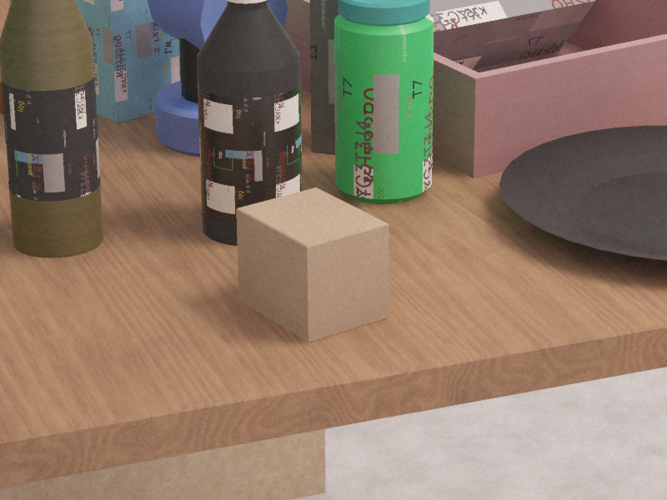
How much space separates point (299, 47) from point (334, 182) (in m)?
0.22

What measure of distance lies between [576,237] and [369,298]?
0.538 ft

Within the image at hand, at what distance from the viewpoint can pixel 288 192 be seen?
4.500 feet

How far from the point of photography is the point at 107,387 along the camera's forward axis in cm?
118.6

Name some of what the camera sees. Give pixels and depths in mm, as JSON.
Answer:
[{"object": "box", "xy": [313, 263], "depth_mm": 1220}]

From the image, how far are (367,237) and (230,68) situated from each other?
6.54 inches

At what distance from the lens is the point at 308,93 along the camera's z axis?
166.5cm

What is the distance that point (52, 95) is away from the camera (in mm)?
1317

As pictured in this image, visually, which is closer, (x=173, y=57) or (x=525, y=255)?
(x=525, y=255)

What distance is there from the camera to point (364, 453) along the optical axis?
2943 mm

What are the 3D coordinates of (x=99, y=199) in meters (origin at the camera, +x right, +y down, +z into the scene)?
(-0.154, -0.033, 1.371)

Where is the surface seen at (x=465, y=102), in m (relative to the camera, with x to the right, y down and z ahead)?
(0.094, -0.104, 1.476)

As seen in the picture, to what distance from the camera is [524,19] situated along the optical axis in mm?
1670

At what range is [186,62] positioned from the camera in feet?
5.03

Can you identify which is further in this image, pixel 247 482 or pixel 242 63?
pixel 247 482

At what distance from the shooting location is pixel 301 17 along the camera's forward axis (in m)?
1.65

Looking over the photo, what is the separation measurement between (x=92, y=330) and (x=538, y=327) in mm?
269

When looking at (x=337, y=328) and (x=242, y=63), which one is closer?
(x=337, y=328)
